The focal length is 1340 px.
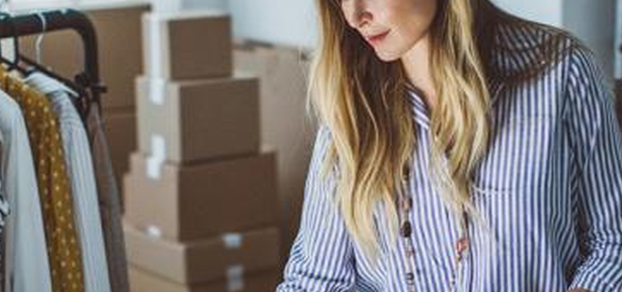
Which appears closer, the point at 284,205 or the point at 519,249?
the point at 519,249

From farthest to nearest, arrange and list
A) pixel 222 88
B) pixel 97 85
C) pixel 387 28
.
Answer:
pixel 222 88
pixel 97 85
pixel 387 28

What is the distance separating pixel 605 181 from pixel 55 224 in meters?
1.09

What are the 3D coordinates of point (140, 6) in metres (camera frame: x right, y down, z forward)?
(-0.52, -0.43, 4.08)

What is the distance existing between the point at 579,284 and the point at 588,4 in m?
1.75

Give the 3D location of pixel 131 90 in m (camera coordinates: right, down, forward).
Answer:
(-0.55, -0.17, 4.12)

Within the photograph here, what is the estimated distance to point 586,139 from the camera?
175cm

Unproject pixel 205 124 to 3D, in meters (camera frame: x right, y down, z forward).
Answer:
(-0.29, -0.06, 3.66)

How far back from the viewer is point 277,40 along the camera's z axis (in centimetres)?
432

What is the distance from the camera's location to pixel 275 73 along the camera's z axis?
13.4ft

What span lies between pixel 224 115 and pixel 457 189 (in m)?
2.00

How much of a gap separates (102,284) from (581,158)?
1.04 meters

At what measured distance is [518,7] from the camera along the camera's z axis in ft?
11.3

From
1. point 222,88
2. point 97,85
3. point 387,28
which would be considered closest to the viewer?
point 387,28

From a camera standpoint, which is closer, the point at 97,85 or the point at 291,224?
the point at 97,85

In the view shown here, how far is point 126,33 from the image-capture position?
4.07 meters

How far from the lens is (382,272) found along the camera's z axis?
1845mm

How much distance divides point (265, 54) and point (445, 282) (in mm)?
2373

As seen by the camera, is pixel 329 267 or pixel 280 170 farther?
pixel 280 170

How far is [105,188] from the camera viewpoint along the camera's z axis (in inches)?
100

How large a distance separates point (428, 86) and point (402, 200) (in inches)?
6.4

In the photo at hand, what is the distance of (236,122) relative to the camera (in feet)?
12.2

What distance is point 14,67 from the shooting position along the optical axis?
2.54m
